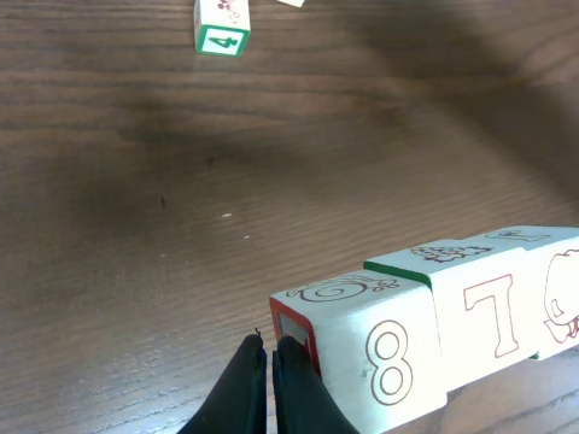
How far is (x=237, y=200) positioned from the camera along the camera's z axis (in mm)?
241

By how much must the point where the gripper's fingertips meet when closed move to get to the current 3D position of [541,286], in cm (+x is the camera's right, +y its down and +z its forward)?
(7.0, -1.6, 0.7)

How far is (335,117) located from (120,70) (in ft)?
0.48

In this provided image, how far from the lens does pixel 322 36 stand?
0.29 metres

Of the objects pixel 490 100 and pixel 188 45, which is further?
pixel 490 100

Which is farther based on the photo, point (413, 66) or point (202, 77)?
point (413, 66)

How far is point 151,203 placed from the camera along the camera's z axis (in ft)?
0.73

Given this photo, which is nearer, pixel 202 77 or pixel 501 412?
pixel 202 77

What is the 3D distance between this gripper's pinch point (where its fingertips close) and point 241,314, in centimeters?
13.7

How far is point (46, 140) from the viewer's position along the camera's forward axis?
0.685 feet

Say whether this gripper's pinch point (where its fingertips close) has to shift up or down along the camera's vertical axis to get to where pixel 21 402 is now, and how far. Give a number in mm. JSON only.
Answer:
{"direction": "down", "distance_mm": 55}

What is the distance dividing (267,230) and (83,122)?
0.407 ft

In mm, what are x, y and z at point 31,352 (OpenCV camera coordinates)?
(-128, 67, 187)

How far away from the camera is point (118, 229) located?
0.21 meters

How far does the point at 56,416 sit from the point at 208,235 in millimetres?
118

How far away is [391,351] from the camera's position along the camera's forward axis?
0.282ft

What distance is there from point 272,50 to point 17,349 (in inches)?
9.28

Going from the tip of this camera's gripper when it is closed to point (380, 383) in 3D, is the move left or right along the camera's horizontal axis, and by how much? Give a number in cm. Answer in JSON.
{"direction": "right", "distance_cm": 2.5}

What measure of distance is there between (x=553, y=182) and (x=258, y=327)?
0.950ft

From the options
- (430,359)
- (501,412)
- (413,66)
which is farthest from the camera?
(413,66)

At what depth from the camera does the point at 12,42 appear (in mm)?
213

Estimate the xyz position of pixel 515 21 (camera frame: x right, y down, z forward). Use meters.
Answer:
(0.213, -0.185, 0.376)

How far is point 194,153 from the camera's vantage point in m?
0.24

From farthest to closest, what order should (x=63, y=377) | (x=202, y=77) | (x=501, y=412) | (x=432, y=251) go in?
(x=501, y=412) → (x=202, y=77) → (x=63, y=377) → (x=432, y=251)

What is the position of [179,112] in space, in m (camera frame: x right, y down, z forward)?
(-0.068, -0.065, 0.239)

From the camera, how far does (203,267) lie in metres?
0.23

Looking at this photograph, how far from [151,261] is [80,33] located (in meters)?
0.14
